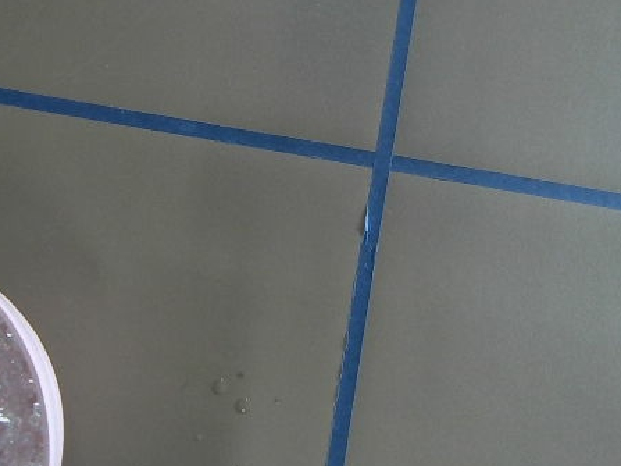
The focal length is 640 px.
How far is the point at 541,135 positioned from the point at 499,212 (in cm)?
5.6

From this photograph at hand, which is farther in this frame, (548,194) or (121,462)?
(548,194)

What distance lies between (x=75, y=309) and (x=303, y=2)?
0.23 metres

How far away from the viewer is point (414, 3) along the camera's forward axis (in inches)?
15.97

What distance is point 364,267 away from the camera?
15.28 inches

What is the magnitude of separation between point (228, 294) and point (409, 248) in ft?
0.37

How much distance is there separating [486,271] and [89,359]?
0.24 m

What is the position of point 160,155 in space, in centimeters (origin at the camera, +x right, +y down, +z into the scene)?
(-9.2, -4.8, 38.9)

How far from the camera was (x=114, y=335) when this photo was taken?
1.239ft

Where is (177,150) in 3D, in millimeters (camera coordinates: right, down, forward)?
(-82, -50, 390)

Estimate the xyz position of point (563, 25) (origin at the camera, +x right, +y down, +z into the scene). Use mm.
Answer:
(162, -133, 409)

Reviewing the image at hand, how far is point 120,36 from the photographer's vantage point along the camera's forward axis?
1.297ft

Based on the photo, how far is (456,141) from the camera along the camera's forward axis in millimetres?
398

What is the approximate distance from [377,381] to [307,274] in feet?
0.24

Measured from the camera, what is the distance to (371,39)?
1.319 ft

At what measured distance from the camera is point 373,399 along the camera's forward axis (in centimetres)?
38.1

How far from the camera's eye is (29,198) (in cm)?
38.3

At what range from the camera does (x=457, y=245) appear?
392mm

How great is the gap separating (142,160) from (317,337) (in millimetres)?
150
